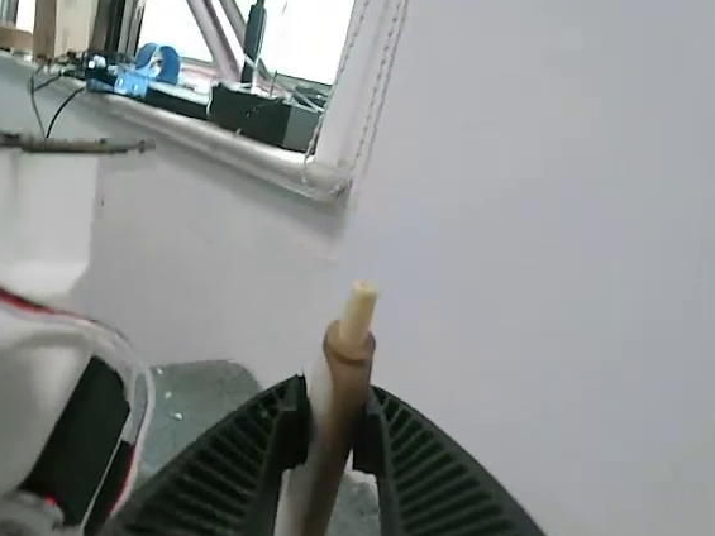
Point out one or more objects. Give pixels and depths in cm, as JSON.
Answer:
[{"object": "pencil", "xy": [339, 381], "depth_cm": 11.7}]

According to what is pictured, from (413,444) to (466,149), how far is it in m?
0.40

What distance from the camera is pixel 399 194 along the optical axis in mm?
518

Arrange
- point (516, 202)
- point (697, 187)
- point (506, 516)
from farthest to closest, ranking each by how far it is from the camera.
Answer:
point (516, 202), point (697, 187), point (506, 516)

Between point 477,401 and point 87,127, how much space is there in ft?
2.75

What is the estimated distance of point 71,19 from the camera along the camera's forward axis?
1.24 m

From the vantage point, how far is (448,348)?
48.3 centimetres

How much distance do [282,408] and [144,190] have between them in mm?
799

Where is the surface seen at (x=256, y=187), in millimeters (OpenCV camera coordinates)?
(-116, -92, 659)

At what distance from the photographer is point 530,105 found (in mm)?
432

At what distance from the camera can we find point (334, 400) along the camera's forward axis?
0.12 meters

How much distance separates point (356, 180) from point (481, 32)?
0.17 meters

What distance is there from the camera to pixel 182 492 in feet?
0.30

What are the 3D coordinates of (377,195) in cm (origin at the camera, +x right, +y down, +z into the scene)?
(1.9, -6.8, 53.5)

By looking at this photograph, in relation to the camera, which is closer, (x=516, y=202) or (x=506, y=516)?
(x=506, y=516)

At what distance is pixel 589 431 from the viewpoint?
0.40 meters

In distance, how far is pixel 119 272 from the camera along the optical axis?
0.89 meters

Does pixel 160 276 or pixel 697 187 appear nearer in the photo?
pixel 697 187
